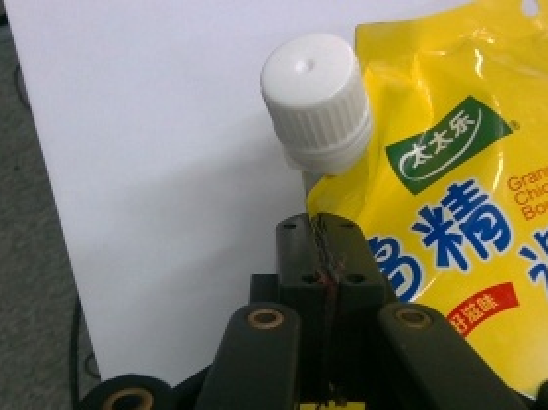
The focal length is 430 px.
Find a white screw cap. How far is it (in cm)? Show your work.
Position in the image: (316, 101)
Endpoints: (298, 37), (336, 174)
Apparent size = √((336 − 298)² + (174 − 37)²) = 142 px
Actual size ≈ 3.1 cm
Distance = focal length × actual size / apparent size = 430 × 3.1 / 142 = 9.4 cm
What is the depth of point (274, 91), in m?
0.090
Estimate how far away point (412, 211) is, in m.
0.112
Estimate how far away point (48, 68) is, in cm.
16.9
